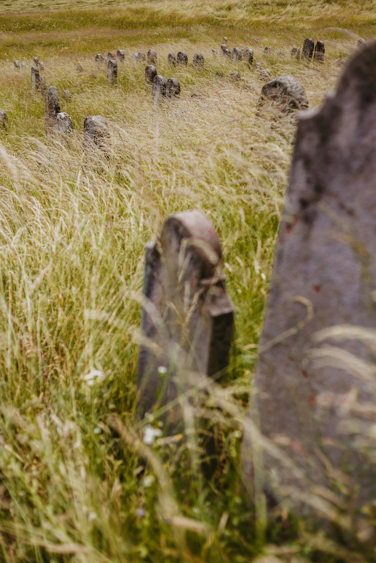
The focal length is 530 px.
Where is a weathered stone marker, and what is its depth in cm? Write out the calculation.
Pixel: (182, 313)
Endpoints: (171, 426), (194, 210)
Apparent span = sqrt((194 - 171)^2 + (426 - 210)^2) = 217 px
Real span: about 65.0 cm
Distance = focal length * real span / apparent span = 530 * 65.0 / 217 = 158.8 cm
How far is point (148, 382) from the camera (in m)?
1.80
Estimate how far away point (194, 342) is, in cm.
153.9
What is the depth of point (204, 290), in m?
1.47
